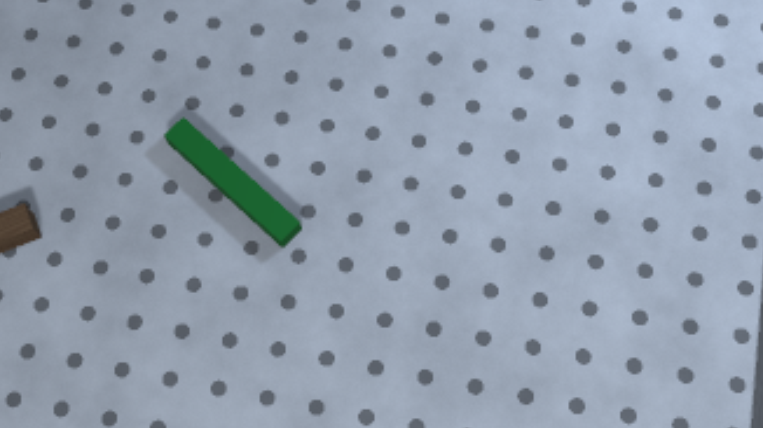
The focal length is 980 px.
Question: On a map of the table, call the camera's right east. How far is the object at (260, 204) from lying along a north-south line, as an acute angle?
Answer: 48 degrees

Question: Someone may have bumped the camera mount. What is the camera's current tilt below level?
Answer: 70 degrees

